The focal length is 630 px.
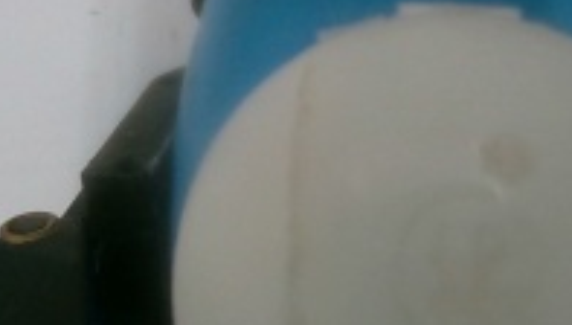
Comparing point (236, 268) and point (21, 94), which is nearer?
point (236, 268)

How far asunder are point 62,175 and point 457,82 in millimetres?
260

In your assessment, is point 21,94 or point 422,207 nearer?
point 422,207

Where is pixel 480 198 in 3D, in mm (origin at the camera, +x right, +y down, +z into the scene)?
(19, 3, 60)

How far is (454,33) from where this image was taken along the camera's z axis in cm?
6.5

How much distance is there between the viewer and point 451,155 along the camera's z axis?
61 millimetres

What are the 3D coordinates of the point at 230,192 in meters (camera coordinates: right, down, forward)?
(-0.006, 0.003, 0.068)

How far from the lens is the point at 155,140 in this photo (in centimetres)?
9.3

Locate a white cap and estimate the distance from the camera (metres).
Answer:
(460,233), 0.059 metres

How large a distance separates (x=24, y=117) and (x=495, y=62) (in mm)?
272

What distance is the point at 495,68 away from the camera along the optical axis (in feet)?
0.209

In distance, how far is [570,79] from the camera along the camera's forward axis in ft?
0.209

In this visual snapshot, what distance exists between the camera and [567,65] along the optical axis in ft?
0.212

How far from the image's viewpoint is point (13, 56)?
11.65 inches

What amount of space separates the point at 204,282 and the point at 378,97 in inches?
1.05

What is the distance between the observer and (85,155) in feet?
0.963

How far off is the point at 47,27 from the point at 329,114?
262mm
